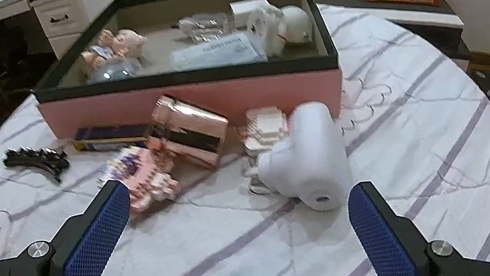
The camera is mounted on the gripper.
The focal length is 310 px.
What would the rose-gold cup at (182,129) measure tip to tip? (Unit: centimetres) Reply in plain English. Along its longest axis, the rose-gold cup at (182,129) measures 5.3 cm.
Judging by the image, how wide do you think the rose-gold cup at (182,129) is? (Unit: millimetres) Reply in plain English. To fit around the rose-gold cup at (182,129), the fingers should spread 38 mm.
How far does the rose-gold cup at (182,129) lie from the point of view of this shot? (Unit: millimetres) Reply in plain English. From the viewpoint of this photo, the rose-gold cup at (182,129) is 216 mm away.
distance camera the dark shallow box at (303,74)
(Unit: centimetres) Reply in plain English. The camera sees the dark shallow box at (303,74) at a depth of 23.0 cm.
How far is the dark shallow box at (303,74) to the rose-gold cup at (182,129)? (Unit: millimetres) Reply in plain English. The direct distance between the dark shallow box at (303,74) and the rose-gold cup at (182,129) works out to 97 mm.
